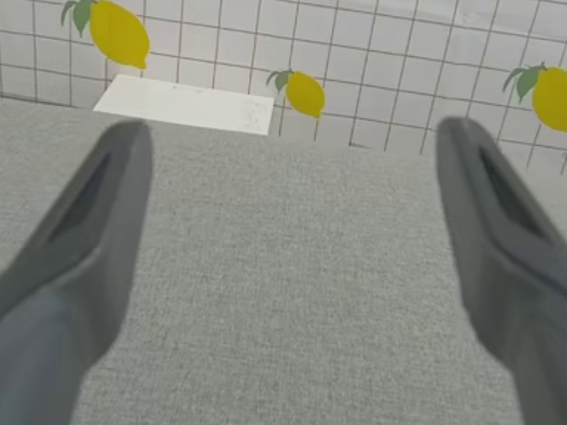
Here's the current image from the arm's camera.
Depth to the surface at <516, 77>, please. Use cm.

92.2 cm.

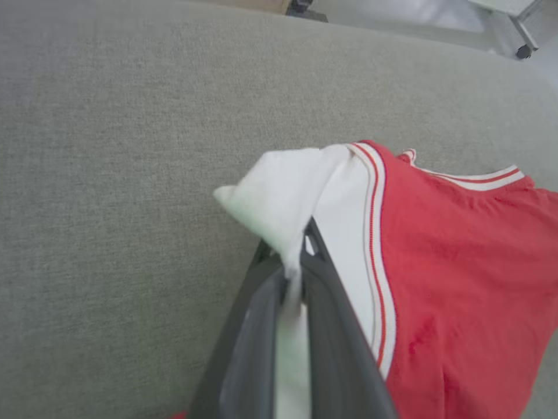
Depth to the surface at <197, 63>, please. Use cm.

20.3 cm.

